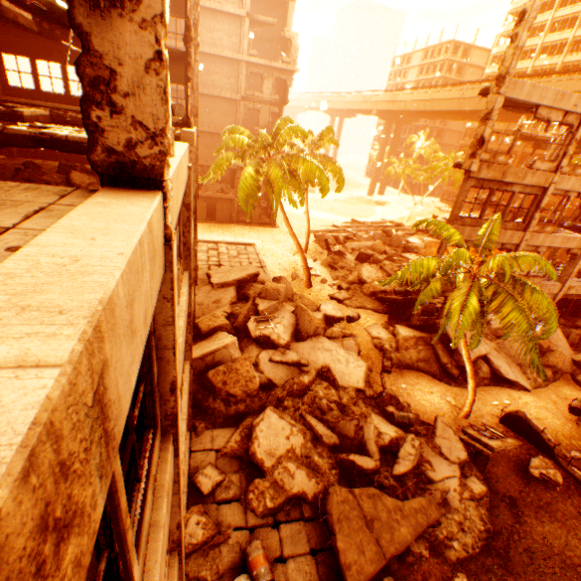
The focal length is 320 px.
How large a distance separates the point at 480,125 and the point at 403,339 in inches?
424

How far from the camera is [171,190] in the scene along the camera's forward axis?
9.72 ft

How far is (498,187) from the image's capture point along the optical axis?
15809 mm

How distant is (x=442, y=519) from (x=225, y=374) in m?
8.68

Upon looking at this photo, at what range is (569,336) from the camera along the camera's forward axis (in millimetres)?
19968

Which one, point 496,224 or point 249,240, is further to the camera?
point 249,240

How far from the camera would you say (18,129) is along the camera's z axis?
638 cm

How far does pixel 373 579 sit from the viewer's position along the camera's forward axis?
8.35 meters

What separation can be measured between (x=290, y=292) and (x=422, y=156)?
73.4 metres

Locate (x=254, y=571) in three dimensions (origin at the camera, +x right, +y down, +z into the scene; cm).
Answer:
(-88, 692, 761)

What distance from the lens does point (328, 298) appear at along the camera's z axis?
2216 cm

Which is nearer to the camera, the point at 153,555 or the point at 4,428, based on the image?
the point at 4,428

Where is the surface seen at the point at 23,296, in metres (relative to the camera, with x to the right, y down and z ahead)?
(-0.91, 0.02, 1.08)

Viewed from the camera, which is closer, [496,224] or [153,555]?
[153,555]

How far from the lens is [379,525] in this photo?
872 cm

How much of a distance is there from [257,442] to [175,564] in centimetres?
524

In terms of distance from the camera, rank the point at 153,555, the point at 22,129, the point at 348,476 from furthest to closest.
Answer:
1. the point at 348,476
2. the point at 22,129
3. the point at 153,555

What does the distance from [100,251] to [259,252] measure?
2677 centimetres

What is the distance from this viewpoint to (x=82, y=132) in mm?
7344

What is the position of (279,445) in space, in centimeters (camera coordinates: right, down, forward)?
(-37, 518, 1045)

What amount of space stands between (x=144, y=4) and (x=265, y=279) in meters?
19.0

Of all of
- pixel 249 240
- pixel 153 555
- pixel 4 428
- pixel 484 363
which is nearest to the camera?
pixel 4 428

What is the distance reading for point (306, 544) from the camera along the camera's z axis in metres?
8.74
